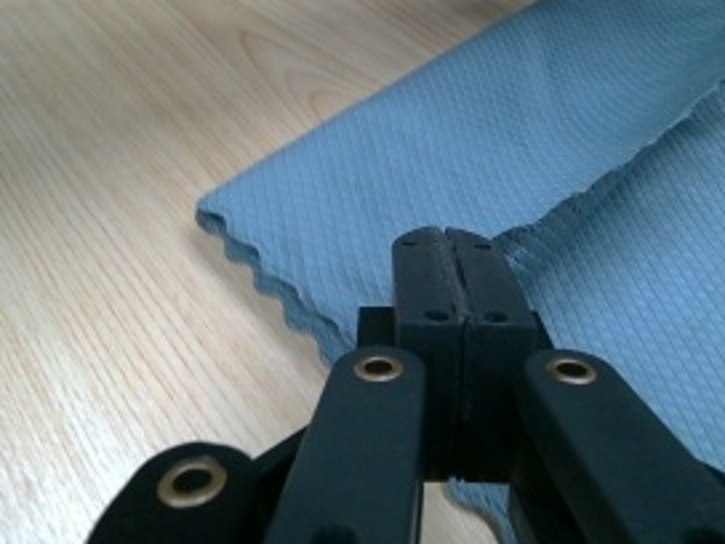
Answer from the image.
<question>The point at (182, 105) — depth? I need it in cm. Just the number.</question>
<answer>19.1</answer>
<question>how far away is the point at (622, 337) from the camera in this shot
I need it in cm. Just the number.</question>
<answer>11.8</answer>
<question>Where along the depth axis is the point at (190, 212), counting from the camera? I need it in cm. Just the number.</question>
<answer>16.3</answer>
<question>Report the depth value at the point at (166, 17). I need it in cm. Just the number.</question>
<answer>22.3</answer>
